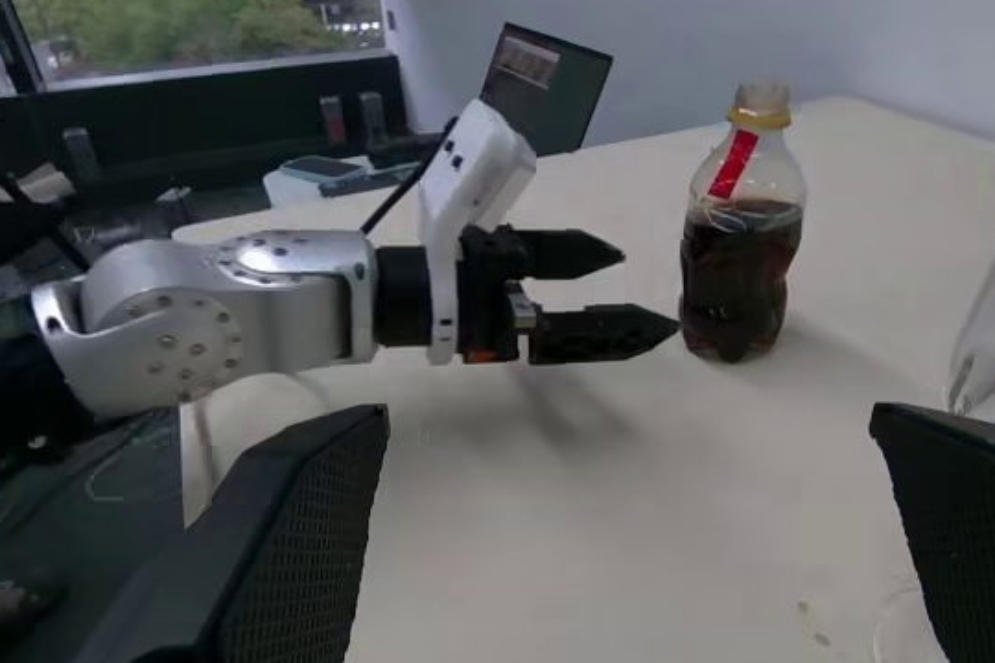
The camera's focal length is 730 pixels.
Let me know whether the dark drink seen at (736, 269) exceeds 4 cm in width.
yes

Tell me how far into the scene the dark drink seen at (736, 269) sits, measured from the camera.
approximately 37.7 cm

